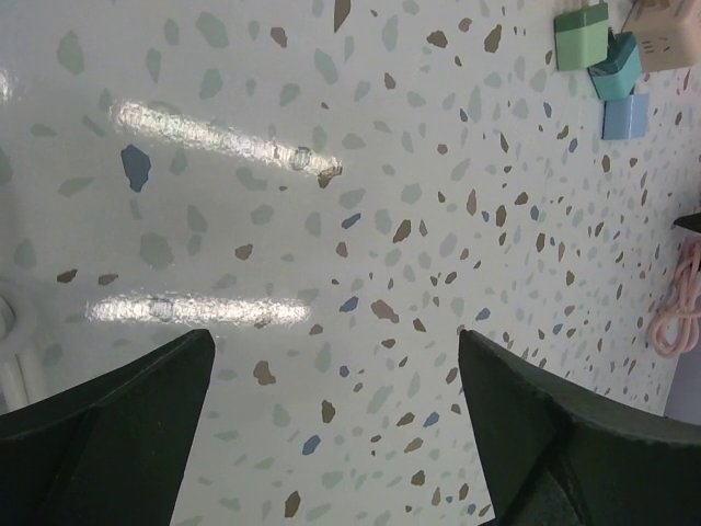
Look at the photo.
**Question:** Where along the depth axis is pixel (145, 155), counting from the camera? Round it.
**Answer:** 8 in.

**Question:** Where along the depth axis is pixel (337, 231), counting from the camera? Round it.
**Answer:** 11 in.

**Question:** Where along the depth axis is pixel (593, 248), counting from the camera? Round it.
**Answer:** 19 in.

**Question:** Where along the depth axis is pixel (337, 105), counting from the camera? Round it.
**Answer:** 10 in.

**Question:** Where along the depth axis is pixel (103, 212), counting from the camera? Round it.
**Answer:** 8 in.

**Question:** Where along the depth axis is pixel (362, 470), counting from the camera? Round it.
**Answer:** 13 in.

